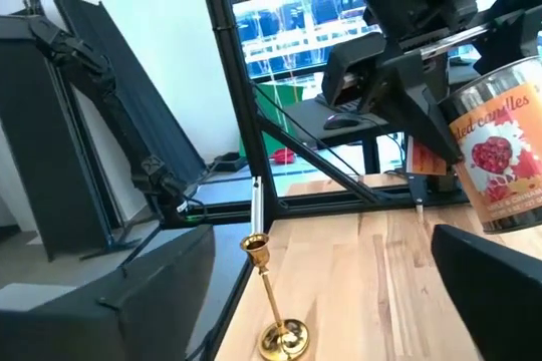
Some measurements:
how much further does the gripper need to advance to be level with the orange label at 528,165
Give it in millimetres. about 77mm
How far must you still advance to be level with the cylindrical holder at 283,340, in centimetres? about 21.8cm
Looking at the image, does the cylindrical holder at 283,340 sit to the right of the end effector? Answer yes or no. no
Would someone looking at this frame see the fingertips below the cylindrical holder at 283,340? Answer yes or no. no
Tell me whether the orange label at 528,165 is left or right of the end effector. right
